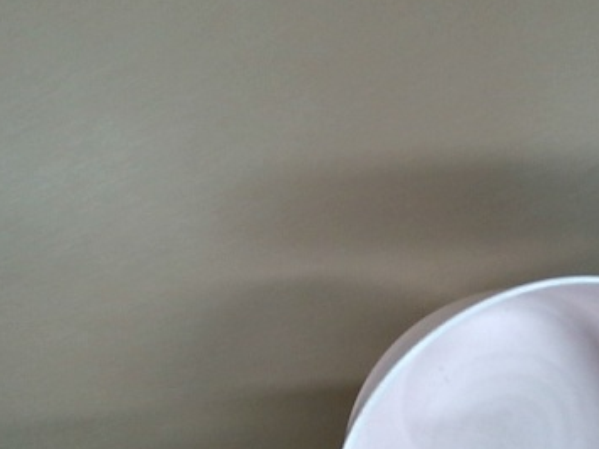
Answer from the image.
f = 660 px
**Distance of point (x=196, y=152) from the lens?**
22.7 cm

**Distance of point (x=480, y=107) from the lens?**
22.4 cm

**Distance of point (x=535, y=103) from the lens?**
22.4 cm

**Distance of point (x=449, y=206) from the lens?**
22.6 cm

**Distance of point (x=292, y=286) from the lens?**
22.8 cm

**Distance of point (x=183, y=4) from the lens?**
22.5 cm

